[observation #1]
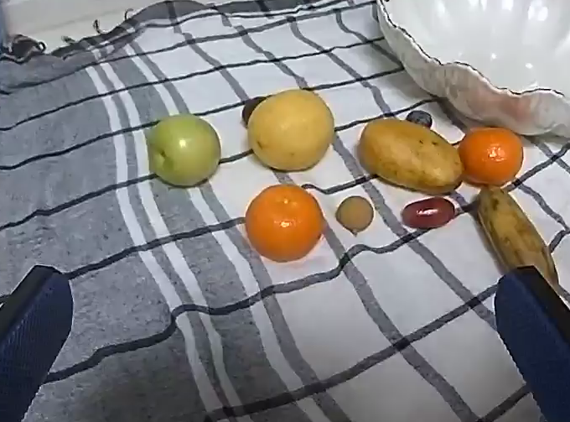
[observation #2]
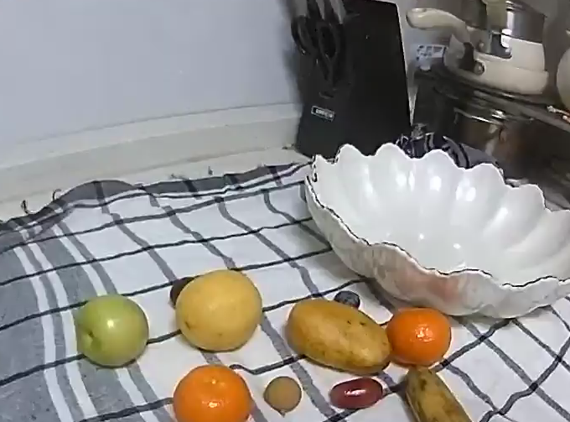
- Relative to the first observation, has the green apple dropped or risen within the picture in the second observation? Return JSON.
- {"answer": "dropped"}
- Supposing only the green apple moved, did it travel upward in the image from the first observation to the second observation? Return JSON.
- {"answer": "no"}
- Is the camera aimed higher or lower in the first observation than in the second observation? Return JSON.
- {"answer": "lower"}
